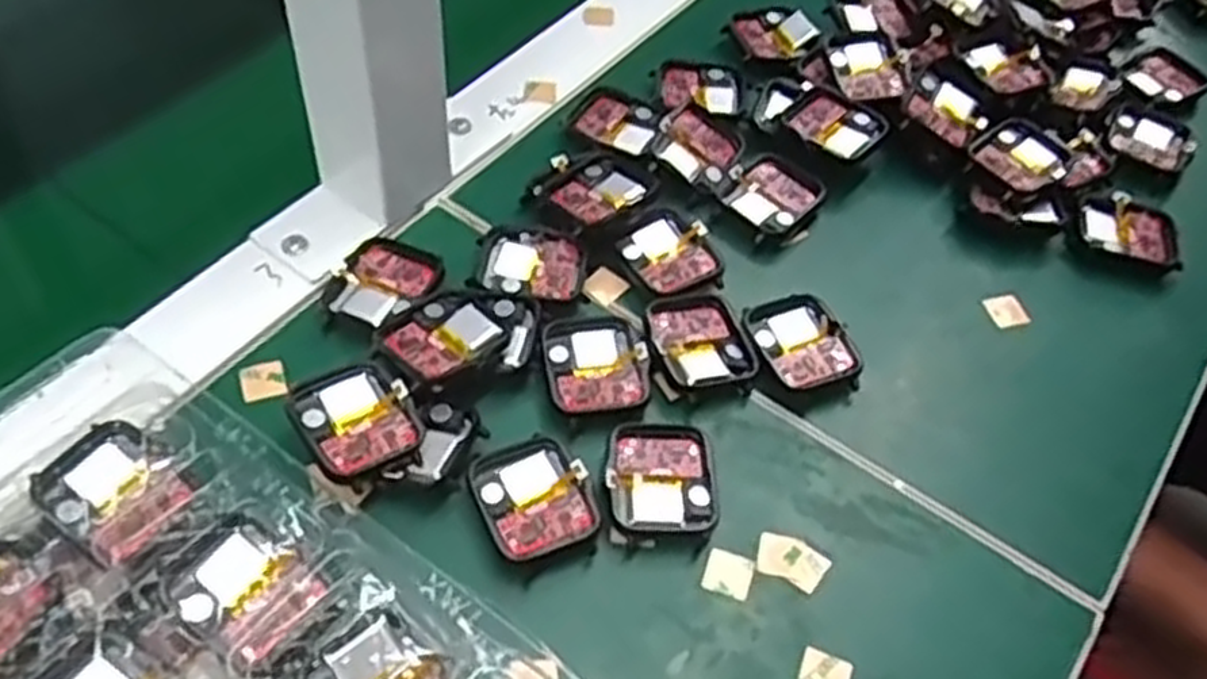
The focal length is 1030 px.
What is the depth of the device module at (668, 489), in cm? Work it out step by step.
Opposite edges: (653, 423), (653, 546)
Real size ≈ 4.3 cm
Size in the image = 546 - 423 = 123 px
Distance from the camera = focal length * real size / size in the image = 1030 * 4.3 / 123 = 36.0 cm
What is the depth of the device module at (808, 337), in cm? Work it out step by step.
Opposite edges: (742, 327), (846, 328)
Real size ≈ 4.1 cm
Size in the image = sqrt((846 - 742)^2 + (328 - 327)^2) = 104 px
Distance from the camera = focal length * real size / size in the image = 1030 * 4.1 / 104 = 40.6 cm
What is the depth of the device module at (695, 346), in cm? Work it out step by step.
Opposite edges: (649, 346), (753, 346)
Real size ≈ 4.0 cm
Size in the image = 753 - 649 = 104 px
Distance from the camera = focal length * real size / size in the image = 1030 * 4.0 / 104 = 39.6 cm
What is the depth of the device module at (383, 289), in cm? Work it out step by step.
Opposite edges: (325, 328), (437, 255)
Real size ≈ 5.2 cm
Size in the image = sqrt((437 - 325)^2 + (328 - 255)^2) = 134 px
Distance from the camera = focal length * real size / size in the image = 1030 * 5.2 / 134 = 40.0 cm
